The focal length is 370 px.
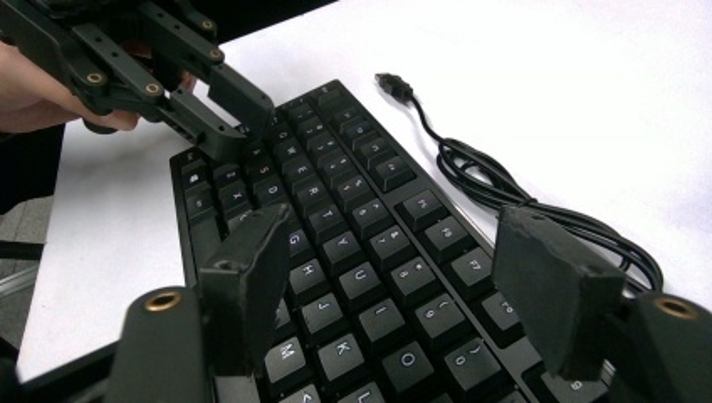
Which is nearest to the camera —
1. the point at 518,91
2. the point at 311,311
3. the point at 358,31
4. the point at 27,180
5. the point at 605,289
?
the point at 605,289

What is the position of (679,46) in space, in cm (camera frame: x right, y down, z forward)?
(20.4, -9.9, 22.9)

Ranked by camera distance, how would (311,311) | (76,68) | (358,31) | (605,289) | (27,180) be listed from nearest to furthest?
(605,289), (311,311), (76,68), (358,31), (27,180)

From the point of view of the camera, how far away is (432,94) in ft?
0.827

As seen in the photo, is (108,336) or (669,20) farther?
(669,20)

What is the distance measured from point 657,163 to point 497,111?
0.086 metres

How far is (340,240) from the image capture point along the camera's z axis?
16.2 cm

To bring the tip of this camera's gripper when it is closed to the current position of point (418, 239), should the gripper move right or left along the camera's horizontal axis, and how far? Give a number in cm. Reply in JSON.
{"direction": "right", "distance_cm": 1.8}

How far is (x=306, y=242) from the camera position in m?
0.166

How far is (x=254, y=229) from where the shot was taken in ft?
0.268

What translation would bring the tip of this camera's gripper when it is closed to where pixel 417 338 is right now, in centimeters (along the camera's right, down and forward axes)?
(1.4, 4.1, 2.1)

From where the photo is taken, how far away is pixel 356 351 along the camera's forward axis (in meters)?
0.130

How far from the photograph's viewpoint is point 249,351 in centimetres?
6.8

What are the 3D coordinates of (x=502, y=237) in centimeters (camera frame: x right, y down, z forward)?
(3.7, 0.9, 9.2)

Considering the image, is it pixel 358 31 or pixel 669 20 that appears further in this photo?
pixel 358 31

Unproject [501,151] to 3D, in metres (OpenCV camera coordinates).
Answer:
(0.082, -0.029, 0.204)

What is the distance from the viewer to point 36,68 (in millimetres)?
185

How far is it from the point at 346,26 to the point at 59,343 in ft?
1.068

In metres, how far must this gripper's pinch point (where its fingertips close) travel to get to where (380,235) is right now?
0.047

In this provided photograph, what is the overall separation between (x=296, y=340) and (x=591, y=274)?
4.16 inches

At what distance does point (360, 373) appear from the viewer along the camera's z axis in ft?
0.411

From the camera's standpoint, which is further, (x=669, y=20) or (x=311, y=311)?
(x=669, y=20)

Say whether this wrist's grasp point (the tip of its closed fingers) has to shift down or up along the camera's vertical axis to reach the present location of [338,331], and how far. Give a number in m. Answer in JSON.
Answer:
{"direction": "down", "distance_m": 0.040}

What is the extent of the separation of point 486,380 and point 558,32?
261 millimetres

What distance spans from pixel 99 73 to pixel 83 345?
13.2 cm

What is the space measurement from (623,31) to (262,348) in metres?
0.311

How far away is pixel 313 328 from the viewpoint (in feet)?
0.457
